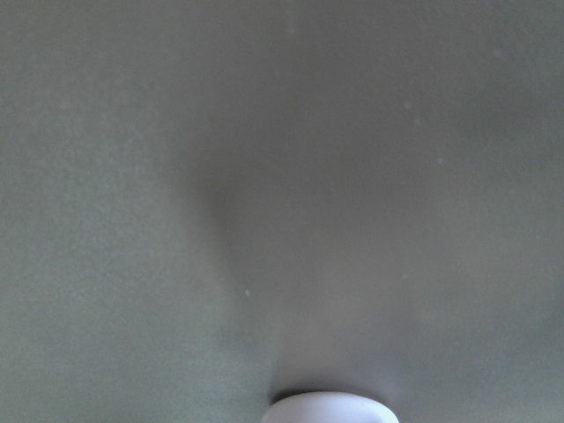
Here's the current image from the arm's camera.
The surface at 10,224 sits 10 centimetres from the camera.
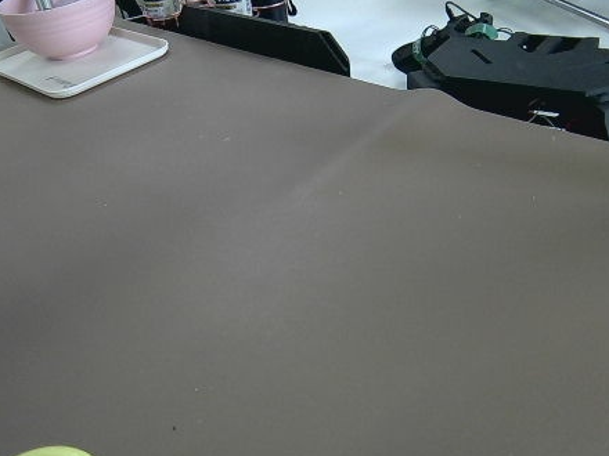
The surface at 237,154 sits 72 centimetres from the camera.
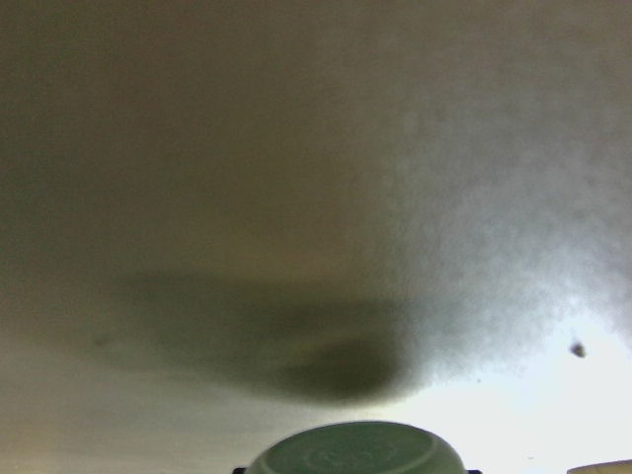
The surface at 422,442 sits 10 centimetres from the camera.
